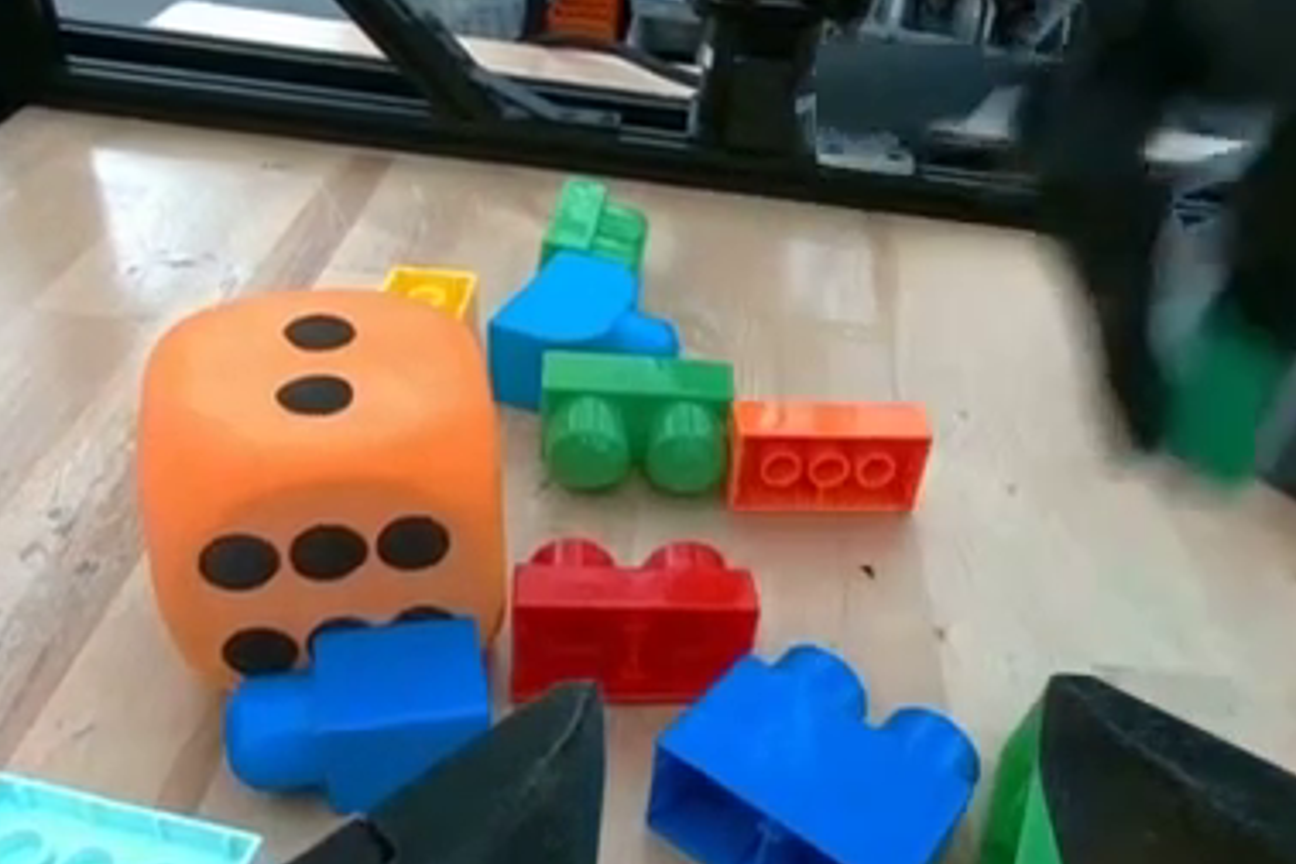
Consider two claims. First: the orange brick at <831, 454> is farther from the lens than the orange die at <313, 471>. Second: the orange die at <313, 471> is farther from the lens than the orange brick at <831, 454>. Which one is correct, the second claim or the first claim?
the first claim
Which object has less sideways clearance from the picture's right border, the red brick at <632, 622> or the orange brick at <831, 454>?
the orange brick
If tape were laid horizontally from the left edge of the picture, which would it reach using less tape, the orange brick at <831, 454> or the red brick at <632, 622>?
the red brick
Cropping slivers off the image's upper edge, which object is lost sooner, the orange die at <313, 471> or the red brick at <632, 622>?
the orange die
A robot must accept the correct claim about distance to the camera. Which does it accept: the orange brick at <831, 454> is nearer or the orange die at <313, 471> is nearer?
the orange die is nearer
